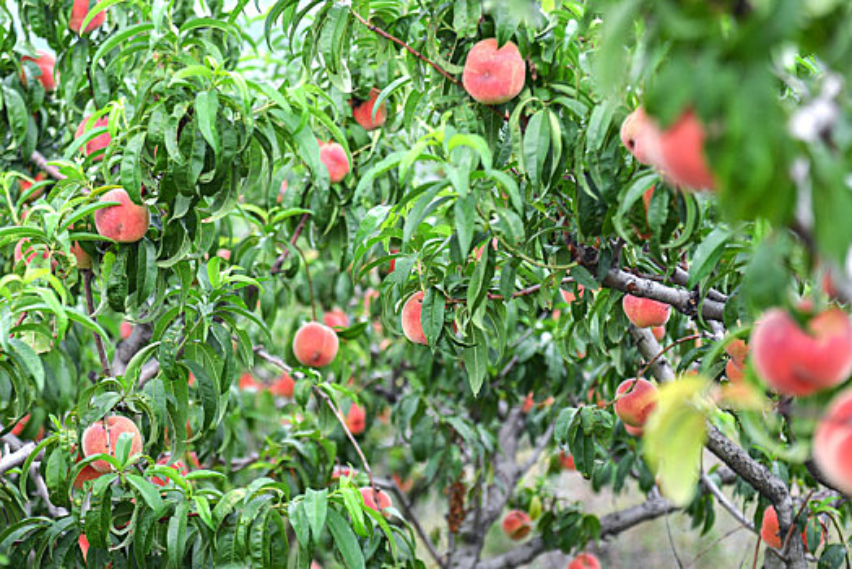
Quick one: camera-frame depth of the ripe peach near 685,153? Around 1.08 meters.
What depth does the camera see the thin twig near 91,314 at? Roughly 1.97 meters.
